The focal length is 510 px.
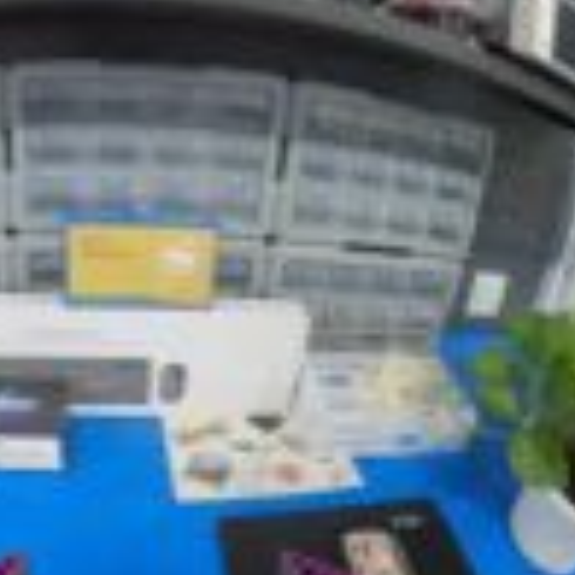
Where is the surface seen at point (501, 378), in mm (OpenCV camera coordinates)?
(214, 78, 465)

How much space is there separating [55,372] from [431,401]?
1.446ft

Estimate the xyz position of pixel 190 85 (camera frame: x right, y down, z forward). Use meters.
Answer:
(-0.087, -0.208, 0.490)

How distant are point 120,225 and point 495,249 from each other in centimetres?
70.2

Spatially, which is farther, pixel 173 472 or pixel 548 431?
pixel 173 472

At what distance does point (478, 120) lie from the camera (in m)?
0.784

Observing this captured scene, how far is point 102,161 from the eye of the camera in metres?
0.503

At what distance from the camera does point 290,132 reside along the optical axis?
544 millimetres

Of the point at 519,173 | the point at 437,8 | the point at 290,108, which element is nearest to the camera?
the point at 437,8

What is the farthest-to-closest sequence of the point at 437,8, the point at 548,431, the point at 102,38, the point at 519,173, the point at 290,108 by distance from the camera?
the point at 519,173
the point at 102,38
the point at 290,108
the point at 548,431
the point at 437,8

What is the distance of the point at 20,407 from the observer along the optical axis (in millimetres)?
462

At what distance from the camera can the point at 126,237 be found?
476mm

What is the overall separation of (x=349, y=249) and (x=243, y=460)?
28.1cm

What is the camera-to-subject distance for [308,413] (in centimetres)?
58.7

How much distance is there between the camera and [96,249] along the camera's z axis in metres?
0.472

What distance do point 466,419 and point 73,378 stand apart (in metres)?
0.475

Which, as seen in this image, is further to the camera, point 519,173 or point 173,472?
point 519,173

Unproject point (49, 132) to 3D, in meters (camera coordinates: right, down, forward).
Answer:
(-0.231, -0.167, 0.470)

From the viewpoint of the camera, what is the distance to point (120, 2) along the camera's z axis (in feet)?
1.201

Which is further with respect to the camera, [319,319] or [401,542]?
[319,319]

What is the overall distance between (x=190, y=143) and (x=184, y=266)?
133 mm

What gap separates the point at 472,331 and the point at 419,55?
24.77 inches

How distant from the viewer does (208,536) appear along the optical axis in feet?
1.425
